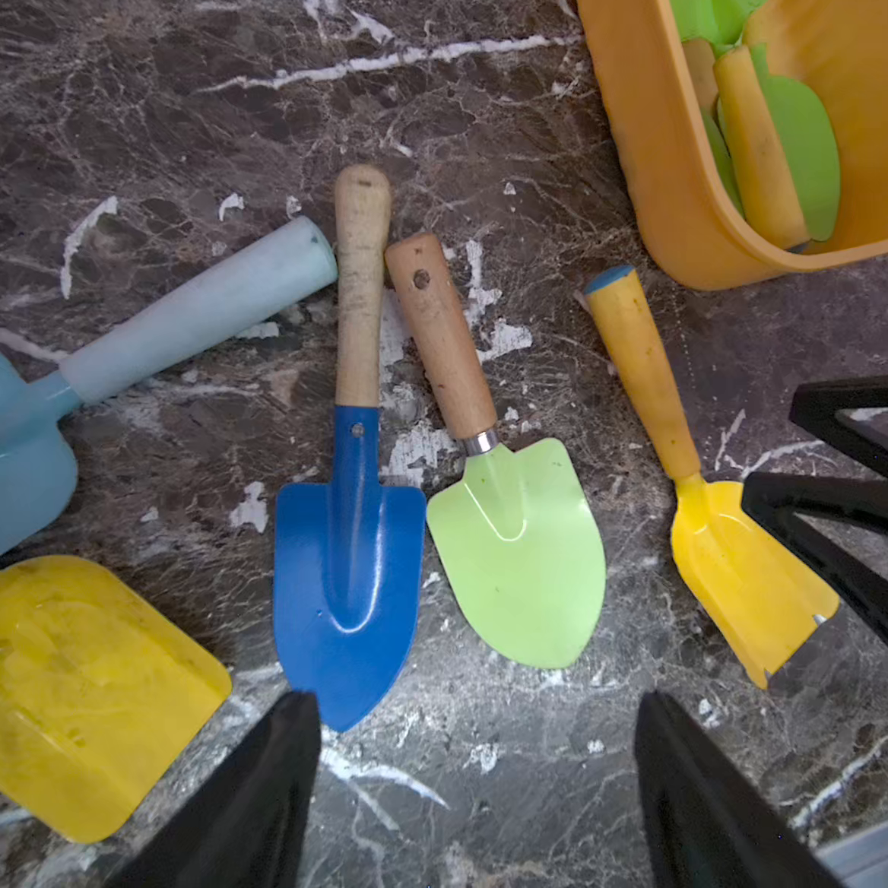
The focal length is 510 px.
### Seen by the camera, which item is not farther left, the blue shovel at column 348, row 528 or the lime shovel at column 515, row 534?
The lime shovel

### If the arms must not cross, with one working from the image's left and the other from its right, which object goes to the right arm, the lime shovel at column 515, row 534 or the blue shovel at column 348, row 528?
The lime shovel

### If the yellow shovel at column 763, row 597 were knocked straight sideways toward the closer of the photo's left and right edges, which edge would it head for, right or left?
Right

